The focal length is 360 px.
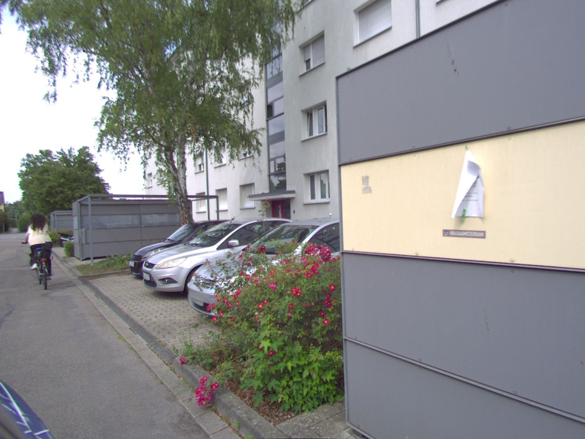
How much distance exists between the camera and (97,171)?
3345cm

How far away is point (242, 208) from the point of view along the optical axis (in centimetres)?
2080

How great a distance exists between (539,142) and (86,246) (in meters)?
15.9

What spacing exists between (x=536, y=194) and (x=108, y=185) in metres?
38.5

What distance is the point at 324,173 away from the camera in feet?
52.0

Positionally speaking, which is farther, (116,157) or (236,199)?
(236,199)

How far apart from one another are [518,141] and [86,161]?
37.0m

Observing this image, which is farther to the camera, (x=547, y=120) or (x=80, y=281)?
(x=80, y=281)

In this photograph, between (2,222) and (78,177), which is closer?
(78,177)

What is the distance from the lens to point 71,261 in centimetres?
1472

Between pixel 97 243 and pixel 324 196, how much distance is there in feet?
30.7

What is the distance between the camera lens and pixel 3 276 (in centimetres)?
1138

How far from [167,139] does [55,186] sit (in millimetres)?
23771

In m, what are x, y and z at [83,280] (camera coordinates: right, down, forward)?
(-5.48, 1.57, 9.73)

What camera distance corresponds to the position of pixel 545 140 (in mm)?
1390

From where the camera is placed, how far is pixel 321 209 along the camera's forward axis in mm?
15229

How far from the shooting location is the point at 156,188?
3429cm

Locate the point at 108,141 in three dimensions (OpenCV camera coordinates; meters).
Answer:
(-4.43, -1.83, 8.91)

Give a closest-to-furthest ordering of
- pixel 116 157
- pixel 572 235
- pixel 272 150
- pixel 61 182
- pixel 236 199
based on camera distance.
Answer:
pixel 572 235
pixel 116 157
pixel 272 150
pixel 236 199
pixel 61 182

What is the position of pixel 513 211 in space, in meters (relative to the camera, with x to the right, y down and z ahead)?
(0.91, -0.03, 1.48)

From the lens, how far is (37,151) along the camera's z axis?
53.5 meters

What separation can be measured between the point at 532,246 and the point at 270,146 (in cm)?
1781

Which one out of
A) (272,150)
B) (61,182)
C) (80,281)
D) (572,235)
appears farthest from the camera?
(61,182)
